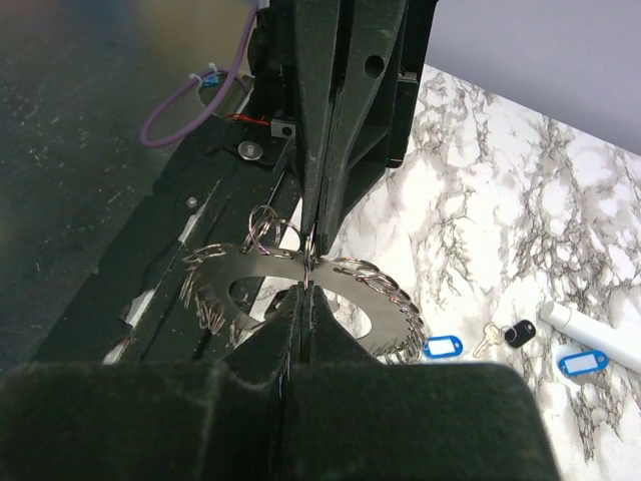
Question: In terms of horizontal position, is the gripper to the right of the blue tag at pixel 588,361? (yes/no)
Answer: no

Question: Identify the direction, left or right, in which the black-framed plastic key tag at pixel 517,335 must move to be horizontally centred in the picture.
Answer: left

